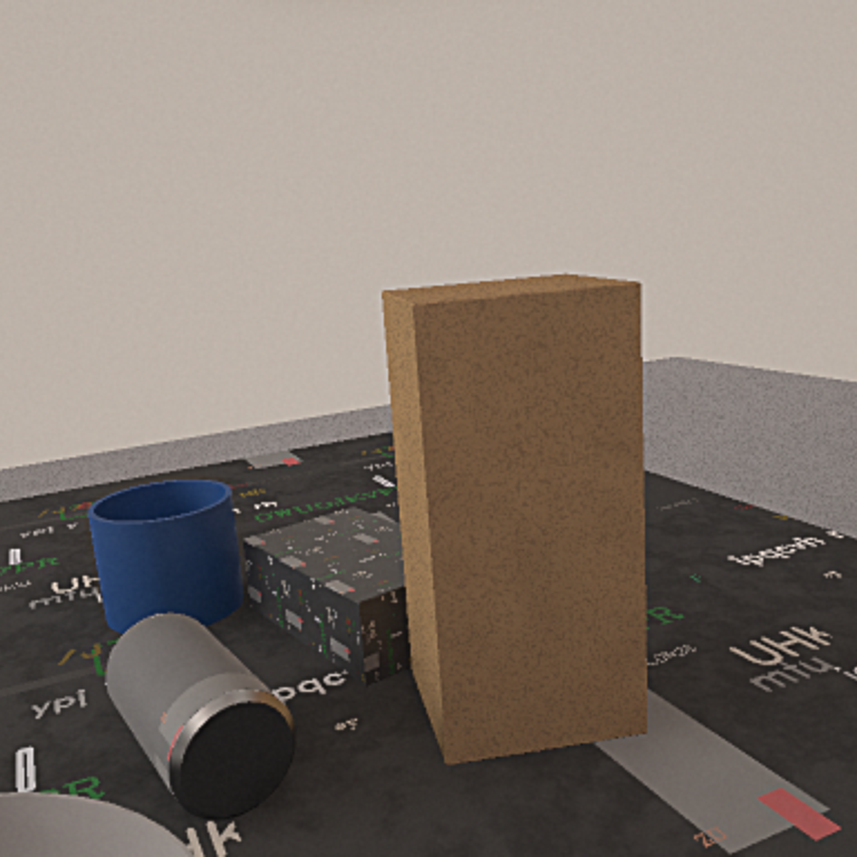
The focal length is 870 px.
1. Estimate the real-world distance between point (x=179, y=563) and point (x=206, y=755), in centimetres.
23.2 cm
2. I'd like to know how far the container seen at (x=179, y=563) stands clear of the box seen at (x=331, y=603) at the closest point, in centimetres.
1.0 cm
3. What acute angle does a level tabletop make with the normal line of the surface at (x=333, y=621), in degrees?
0 degrees
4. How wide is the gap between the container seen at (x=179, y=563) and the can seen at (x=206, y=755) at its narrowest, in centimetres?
10.2 cm
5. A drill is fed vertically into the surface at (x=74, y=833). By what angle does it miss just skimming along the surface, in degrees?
15 degrees
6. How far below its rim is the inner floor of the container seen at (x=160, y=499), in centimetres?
8.2 cm
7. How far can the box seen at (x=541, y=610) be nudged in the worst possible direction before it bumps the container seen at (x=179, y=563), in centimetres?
17.2 cm
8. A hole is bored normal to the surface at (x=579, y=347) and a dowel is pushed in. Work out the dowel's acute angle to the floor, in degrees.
0 degrees
